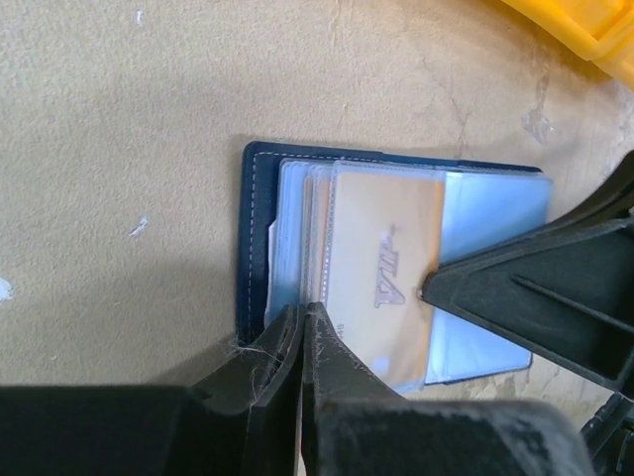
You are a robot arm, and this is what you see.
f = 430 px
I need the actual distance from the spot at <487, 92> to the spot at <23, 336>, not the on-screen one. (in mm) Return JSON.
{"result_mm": 223}
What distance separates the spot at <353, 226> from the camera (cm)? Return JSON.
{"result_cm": 15.6}
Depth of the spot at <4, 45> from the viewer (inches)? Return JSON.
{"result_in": 4.1}
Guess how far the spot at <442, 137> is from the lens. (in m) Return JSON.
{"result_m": 0.202}
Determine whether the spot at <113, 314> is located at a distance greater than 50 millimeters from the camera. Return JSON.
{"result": true}
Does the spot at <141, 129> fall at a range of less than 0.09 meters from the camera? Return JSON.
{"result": false}
